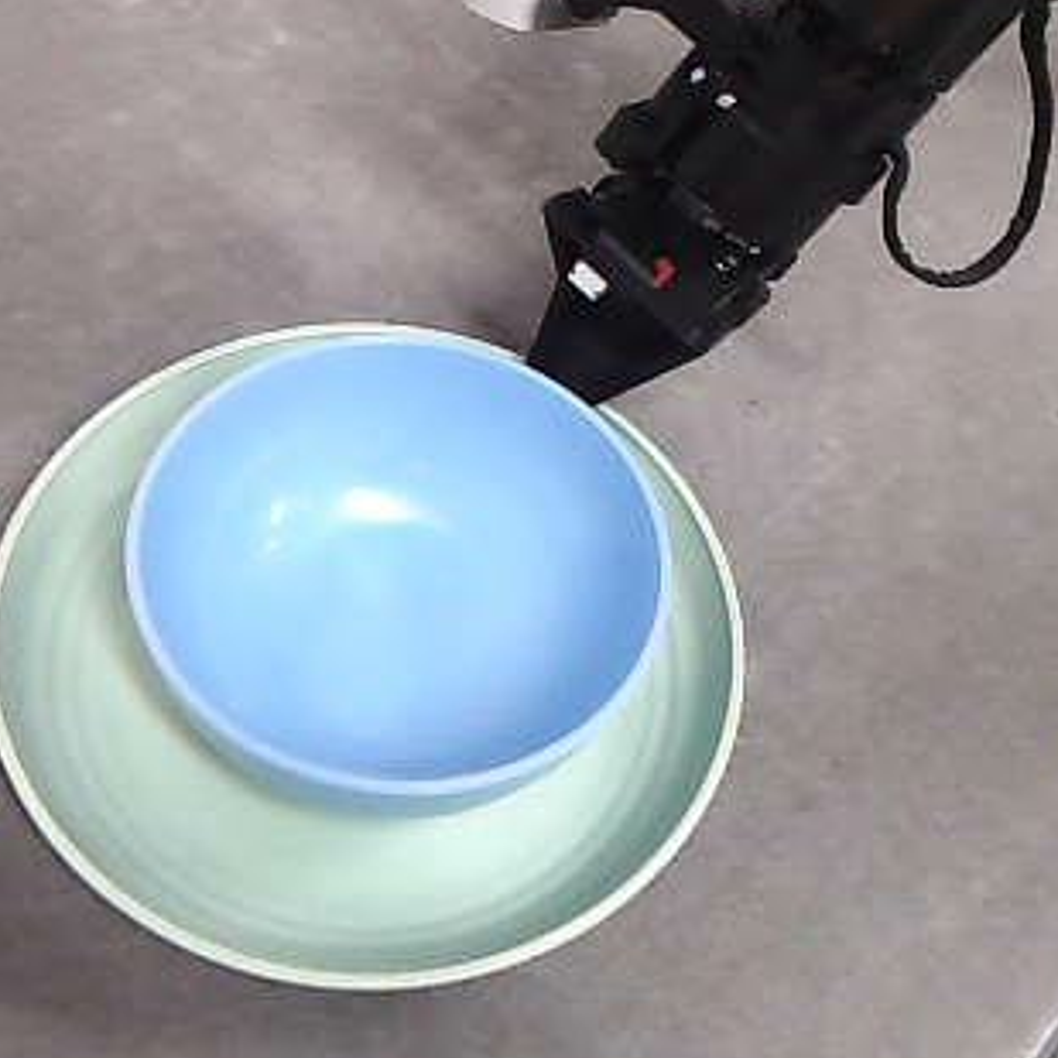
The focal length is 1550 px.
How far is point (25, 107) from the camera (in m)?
0.551
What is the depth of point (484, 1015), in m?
0.379
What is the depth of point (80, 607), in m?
0.421
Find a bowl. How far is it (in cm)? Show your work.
Location: (395, 570)
Endpoints: (218, 745), (571, 392)
Size in the image = √((571 - 218)² + (745 - 392)²) = 499 px
Real size ≈ 13.7 cm
Distance from the camera = focal length · real size / size in the image = 1550 · 13.7 / 499 = 42.6 cm
